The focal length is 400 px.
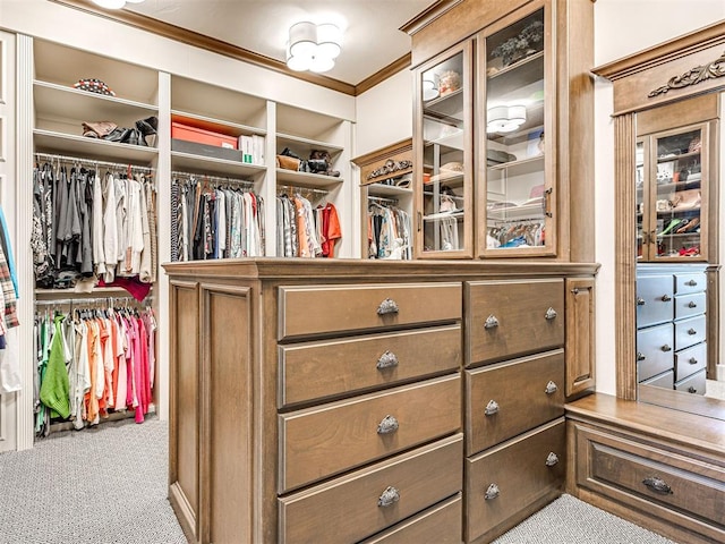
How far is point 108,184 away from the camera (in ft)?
8.91

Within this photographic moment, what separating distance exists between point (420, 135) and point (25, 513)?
2.84m

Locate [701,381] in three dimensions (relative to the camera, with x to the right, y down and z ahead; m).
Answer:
(1.50, 0.48, 1.79)

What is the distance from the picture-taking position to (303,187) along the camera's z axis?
3943 mm

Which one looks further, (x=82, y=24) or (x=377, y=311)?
(x=82, y=24)

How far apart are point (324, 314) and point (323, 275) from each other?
100 millimetres

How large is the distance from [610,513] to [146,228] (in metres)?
3.03

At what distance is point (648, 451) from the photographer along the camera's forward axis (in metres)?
1.58

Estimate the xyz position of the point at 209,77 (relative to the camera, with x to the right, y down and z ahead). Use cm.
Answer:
(-117, -148, 307)

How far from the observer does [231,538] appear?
1126mm

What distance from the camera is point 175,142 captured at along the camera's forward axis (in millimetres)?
2941

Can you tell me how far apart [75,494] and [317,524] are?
56.6 inches

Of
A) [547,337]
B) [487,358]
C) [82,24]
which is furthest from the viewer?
[82,24]

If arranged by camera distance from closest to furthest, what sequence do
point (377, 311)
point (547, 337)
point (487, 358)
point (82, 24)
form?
point (377, 311)
point (487, 358)
point (547, 337)
point (82, 24)

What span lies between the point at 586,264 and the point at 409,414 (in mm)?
1258

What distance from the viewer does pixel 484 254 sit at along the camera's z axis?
2344 millimetres

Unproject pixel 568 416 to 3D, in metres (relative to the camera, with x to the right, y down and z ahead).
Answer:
(0.93, 0.66, 1.84)

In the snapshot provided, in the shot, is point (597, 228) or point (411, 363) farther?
point (597, 228)

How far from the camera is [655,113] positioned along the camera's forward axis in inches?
73.3

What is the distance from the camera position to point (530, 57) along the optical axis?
213cm

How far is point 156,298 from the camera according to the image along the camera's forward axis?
2.85 metres

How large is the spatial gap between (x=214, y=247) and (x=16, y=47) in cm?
161

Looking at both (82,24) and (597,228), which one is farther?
(82,24)
